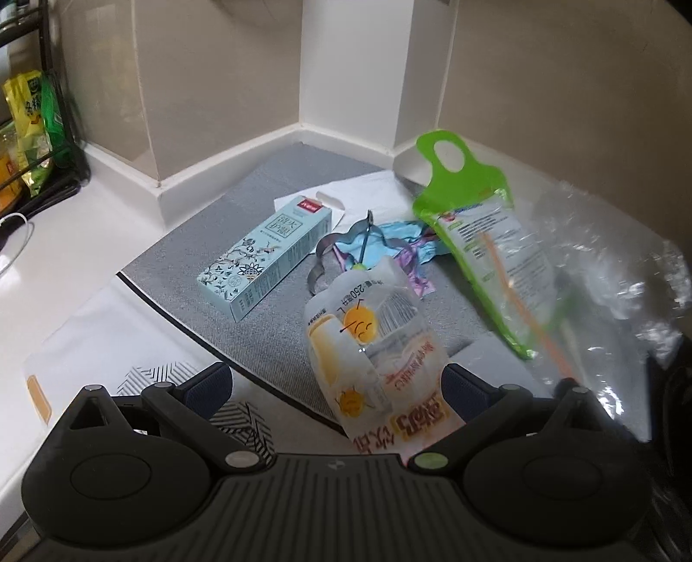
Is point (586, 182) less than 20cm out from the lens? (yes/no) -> No
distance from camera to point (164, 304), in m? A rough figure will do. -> The depth of point (164, 304) is 0.24m.
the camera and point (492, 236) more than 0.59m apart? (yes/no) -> No
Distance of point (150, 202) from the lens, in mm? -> From the viewpoint of this photo, point (150, 202) is 301mm away.
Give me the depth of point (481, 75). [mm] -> The z-distance from the camera to point (481, 75) is 313mm.
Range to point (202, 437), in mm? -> Point (202, 437) sits 67mm from the camera.
